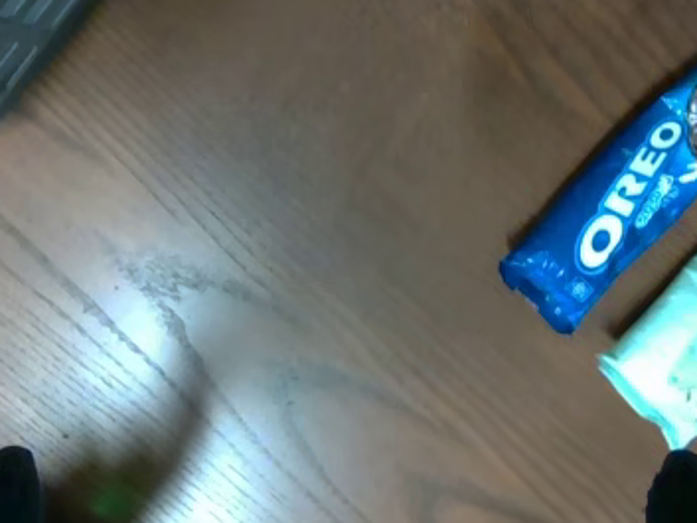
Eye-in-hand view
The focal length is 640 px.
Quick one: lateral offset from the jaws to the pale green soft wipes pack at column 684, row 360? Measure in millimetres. 188 millimetres right.
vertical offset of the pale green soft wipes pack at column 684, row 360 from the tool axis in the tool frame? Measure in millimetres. 130 millimetres down.
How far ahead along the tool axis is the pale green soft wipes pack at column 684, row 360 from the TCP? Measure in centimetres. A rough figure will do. Roughly 22 centimetres.
